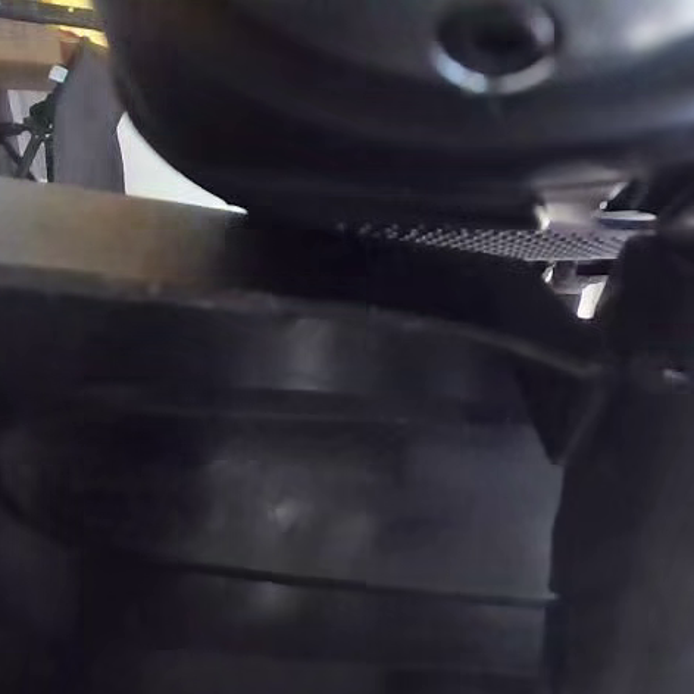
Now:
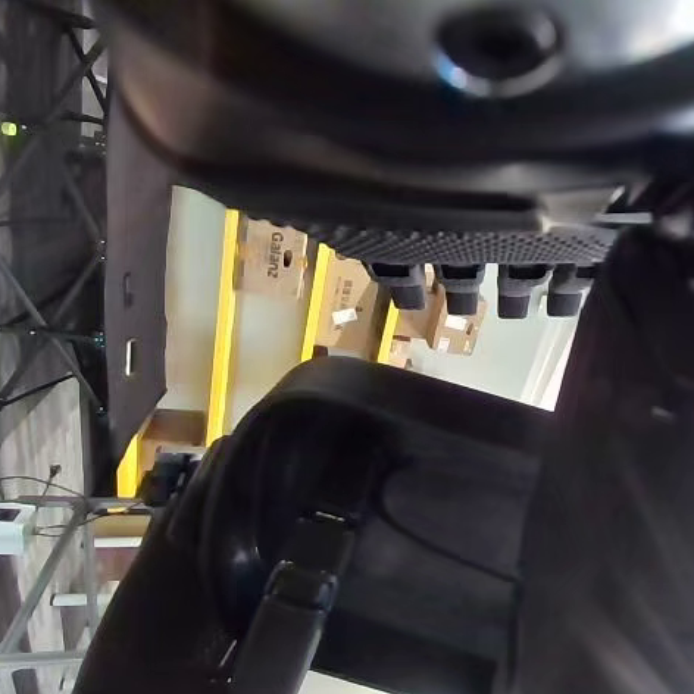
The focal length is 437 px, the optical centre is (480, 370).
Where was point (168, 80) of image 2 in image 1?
on the gripper
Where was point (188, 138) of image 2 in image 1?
on the gripper
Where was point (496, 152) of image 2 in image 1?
on the gripper
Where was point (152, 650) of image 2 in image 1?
out of view
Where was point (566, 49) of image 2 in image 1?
on the gripper
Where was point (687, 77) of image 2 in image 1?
on the gripper
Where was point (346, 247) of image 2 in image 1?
on the gripper
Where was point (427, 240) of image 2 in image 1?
on the gripper
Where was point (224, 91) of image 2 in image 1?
on the gripper
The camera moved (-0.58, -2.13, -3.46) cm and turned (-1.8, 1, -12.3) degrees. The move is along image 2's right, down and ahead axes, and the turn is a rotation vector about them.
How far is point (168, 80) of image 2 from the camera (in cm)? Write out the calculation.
In image 1: it moves with the camera, so can't triangulate
Estimated depth ~ 4.5 cm
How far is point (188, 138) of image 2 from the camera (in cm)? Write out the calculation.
In image 1: it moves with the camera, so can't triangulate
Estimated depth ~ 5.0 cm
